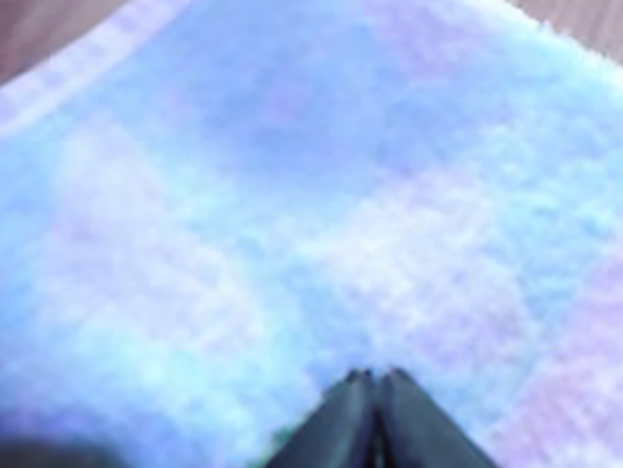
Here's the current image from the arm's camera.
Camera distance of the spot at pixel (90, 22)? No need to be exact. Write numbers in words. Eighteen centimetres.
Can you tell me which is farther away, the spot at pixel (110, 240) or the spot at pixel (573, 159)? The spot at pixel (573, 159).
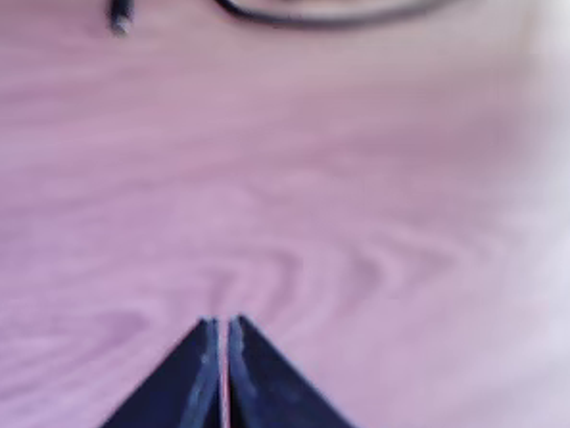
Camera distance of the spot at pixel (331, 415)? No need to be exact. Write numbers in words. Ten centimetres.
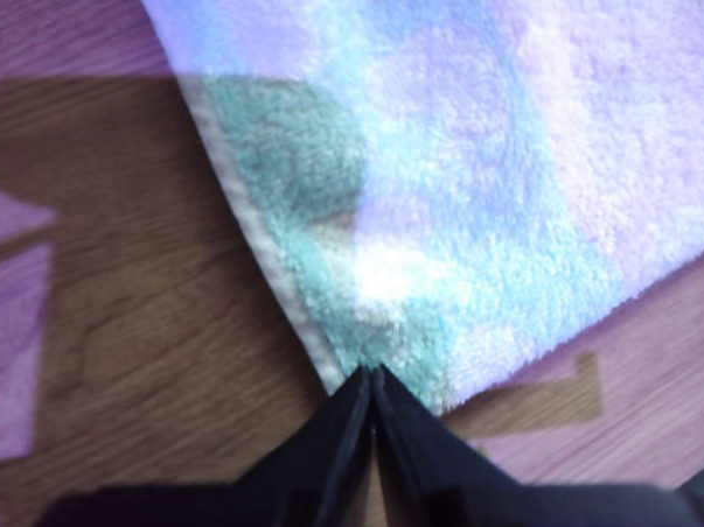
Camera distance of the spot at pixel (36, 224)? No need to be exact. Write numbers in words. Twelve centimetres.
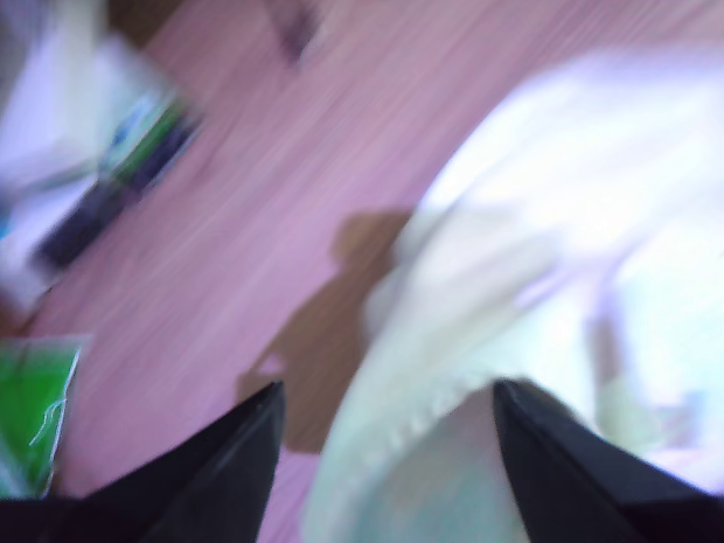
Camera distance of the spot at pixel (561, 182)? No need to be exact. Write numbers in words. Twenty-three centimetres.
